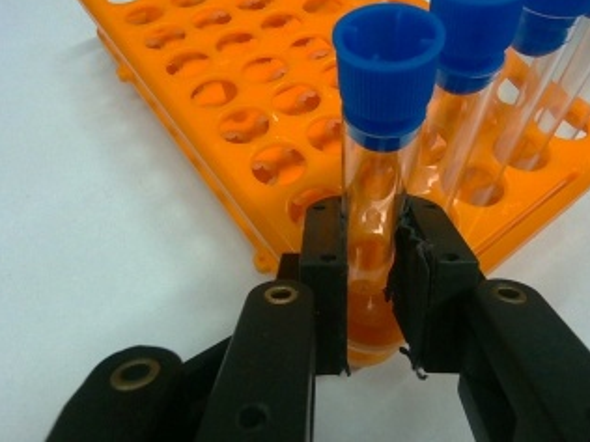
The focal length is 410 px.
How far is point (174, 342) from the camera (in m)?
0.152
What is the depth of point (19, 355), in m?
0.150
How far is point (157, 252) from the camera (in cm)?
17.2
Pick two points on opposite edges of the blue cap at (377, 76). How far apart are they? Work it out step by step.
True size: about 1.3 cm
Endpoints: (338, 76), (434, 76)
Apparent size = 434 - 338 = 96 px
